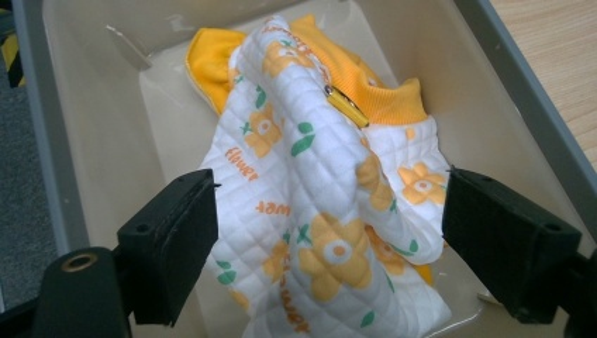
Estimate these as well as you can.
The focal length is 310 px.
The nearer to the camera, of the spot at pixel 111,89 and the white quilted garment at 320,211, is the white quilted garment at 320,211.
